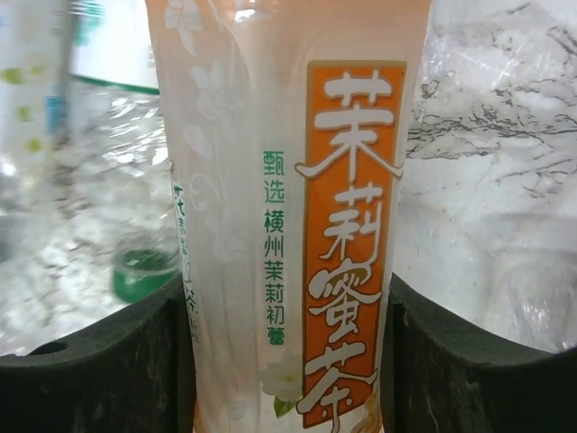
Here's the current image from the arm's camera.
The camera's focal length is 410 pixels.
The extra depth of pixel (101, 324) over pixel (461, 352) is 27 mm.
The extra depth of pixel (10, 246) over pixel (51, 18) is 78 mm.
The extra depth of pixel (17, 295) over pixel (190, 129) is 200 mm.
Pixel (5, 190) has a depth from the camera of 199 mm.
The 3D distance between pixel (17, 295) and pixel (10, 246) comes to 35 mm.
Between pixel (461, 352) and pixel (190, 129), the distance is 61 mm.
